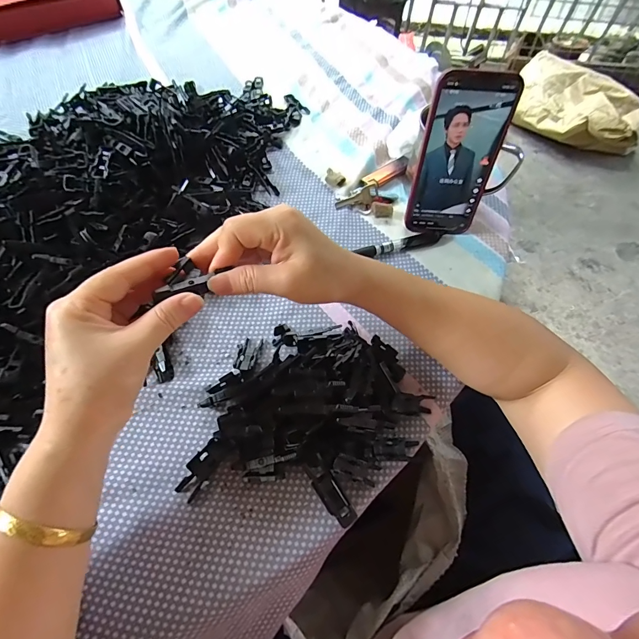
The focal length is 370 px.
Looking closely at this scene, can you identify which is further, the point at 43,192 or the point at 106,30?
the point at 106,30

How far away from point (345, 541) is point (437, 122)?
620 mm

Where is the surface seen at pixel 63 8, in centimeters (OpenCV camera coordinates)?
(-44.1, -53.7, 63.2)

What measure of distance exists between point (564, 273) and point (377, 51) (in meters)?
1.25

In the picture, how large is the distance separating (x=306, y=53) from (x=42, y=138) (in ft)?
1.45

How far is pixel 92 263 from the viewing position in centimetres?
33.6

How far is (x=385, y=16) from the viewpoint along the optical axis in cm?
200.8

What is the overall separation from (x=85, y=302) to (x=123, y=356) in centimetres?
3.8

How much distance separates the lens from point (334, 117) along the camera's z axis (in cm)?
54.4

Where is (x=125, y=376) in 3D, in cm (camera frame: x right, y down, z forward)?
(-11.5, 3.4, 21.8)

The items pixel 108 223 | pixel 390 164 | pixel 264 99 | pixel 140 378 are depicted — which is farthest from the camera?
pixel 264 99

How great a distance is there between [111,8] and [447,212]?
722 mm

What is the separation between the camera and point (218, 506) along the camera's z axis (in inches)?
10.92

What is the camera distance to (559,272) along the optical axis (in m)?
1.48

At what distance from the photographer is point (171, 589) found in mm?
252

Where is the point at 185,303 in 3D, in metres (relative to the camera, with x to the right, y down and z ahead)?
(-0.086, -0.010, 0.235)

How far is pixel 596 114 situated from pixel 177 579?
2.39m

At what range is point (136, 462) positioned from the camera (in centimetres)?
29.2

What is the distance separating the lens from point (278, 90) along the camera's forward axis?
1.891 ft

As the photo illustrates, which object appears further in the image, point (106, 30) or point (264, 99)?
point (106, 30)

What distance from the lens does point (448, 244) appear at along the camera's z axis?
424mm

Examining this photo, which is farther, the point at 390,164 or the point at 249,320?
the point at 390,164

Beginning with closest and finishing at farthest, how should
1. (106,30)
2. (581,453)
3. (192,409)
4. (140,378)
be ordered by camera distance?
(140,378), (581,453), (192,409), (106,30)
